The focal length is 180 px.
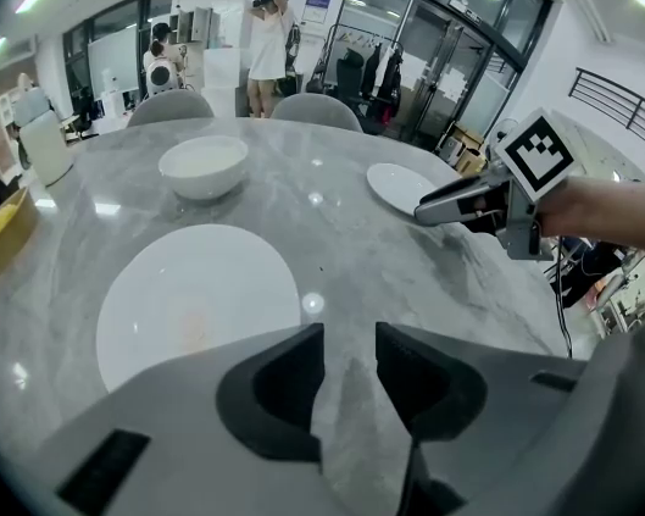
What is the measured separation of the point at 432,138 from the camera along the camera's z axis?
2.73 meters

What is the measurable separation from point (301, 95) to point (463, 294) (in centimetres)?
62.8

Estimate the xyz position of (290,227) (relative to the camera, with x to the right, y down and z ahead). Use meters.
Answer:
(-0.034, -0.032, 0.195)

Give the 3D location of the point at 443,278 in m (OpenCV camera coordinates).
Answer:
(0.139, 0.027, 0.187)

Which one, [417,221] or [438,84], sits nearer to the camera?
[417,221]

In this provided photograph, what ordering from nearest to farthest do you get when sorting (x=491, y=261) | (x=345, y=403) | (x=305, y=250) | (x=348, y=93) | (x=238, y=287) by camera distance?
(x=345, y=403), (x=238, y=287), (x=305, y=250), (x=491, y=261), (x=348, y=93)

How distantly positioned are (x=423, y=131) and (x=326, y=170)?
12.357 feet

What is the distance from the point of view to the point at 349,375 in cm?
12.5

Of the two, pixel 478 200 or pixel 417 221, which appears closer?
pixel 478 200

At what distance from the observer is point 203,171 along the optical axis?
17.9cm

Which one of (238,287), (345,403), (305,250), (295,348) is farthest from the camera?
(305,250)

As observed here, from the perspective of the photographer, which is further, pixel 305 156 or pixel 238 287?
pixel 305 156

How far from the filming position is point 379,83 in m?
1.75

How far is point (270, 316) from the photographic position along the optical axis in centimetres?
13.2

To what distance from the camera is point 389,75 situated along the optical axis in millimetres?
1627

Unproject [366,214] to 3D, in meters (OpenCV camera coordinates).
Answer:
(0.057, -0.057, 0.229)

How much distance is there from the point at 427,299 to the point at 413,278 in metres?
0.03

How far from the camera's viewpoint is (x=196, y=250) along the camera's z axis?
5.84 inches

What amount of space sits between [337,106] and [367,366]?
25.83 inches

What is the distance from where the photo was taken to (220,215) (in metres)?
0.19

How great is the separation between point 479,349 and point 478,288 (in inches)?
7.61

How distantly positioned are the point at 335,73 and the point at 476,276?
125.19 inches

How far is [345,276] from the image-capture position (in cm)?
17.2
